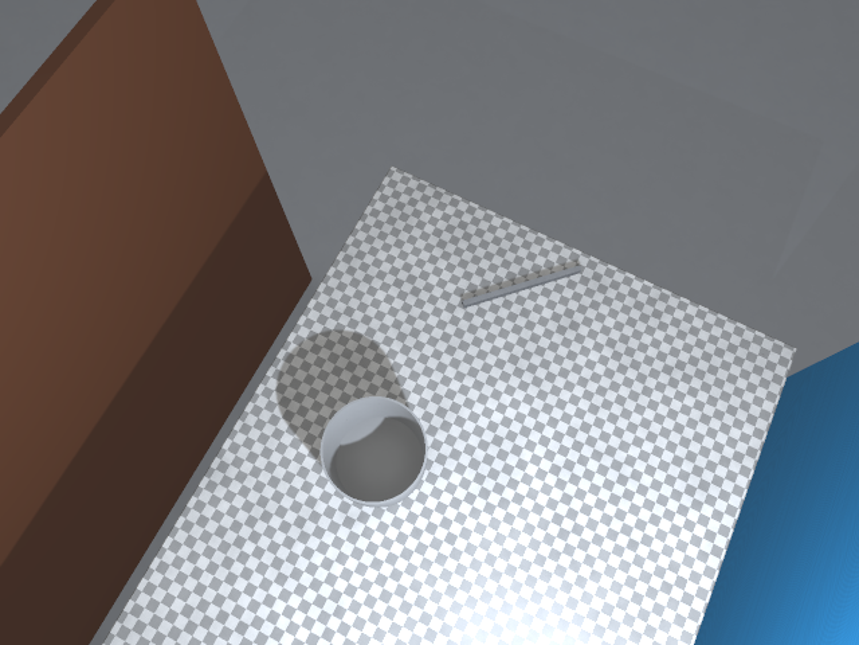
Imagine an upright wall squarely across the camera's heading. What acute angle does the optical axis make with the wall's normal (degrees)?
71°
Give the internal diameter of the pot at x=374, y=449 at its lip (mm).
126 mm
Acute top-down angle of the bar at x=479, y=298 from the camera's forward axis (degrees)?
72°
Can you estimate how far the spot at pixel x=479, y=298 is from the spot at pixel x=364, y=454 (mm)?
279 mm
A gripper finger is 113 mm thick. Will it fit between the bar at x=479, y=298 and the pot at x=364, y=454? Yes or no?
yes
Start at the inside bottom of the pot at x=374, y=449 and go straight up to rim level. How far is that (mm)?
104 mm
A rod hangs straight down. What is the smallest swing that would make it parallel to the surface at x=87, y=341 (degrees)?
0°
